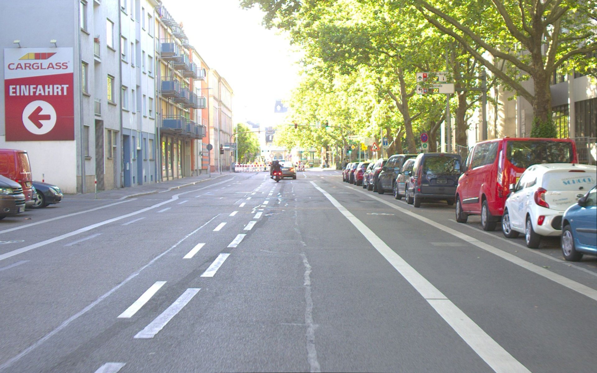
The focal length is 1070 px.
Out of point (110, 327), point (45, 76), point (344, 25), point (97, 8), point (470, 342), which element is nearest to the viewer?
point (470, 342)

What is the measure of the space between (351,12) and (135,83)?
1347cm

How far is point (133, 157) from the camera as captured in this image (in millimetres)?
58663

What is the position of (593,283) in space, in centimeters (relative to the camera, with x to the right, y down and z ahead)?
(357, 120, 1283)

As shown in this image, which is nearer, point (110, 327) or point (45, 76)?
point (110, 327)

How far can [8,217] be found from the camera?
26.5 metres

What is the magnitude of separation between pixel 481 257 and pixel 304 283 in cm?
432

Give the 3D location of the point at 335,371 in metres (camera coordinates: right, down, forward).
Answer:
(0.27, 1.32, 7.51)

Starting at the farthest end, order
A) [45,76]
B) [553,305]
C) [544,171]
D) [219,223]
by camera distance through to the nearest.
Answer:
[45,76] > [219,223] > [544,171] > [553,305]

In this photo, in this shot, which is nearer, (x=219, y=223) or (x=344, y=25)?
(x=219, y=223)

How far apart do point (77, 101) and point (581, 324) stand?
38879 millimetres

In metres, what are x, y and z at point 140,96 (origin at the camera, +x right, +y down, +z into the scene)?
(-9.15, -5.03, 62.50)

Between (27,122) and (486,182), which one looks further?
(27,122)

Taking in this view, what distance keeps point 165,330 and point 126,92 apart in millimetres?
49057

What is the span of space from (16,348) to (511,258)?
913 centimetres

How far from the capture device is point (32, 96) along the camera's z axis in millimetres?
46358

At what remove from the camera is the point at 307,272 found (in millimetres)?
13582

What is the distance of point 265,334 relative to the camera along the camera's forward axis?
9079mm

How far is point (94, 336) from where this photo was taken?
8.91 meters

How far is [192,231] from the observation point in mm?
20295

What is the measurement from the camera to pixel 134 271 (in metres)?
13.7

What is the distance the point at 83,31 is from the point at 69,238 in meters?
28.5

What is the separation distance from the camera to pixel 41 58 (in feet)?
152
